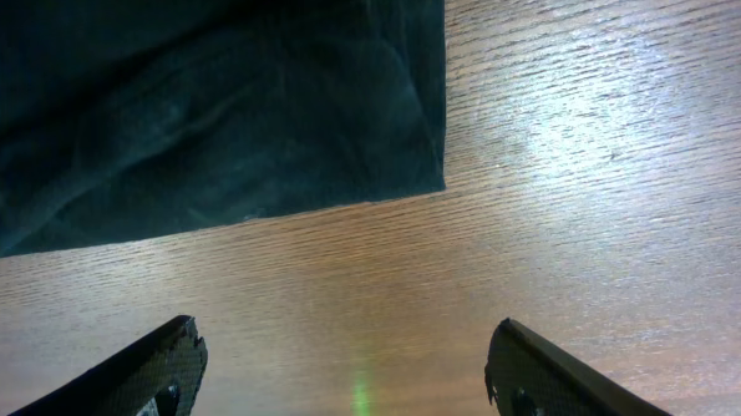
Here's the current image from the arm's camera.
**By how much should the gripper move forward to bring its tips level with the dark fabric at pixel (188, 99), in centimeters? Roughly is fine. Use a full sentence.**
To be level with the dark fabric at pixel (188, 99), the gripper must still advance 4 cm.

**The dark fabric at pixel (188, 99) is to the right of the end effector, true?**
no

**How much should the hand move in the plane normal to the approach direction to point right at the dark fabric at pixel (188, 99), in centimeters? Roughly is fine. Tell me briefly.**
Move 4 cm left and 5 cm up.

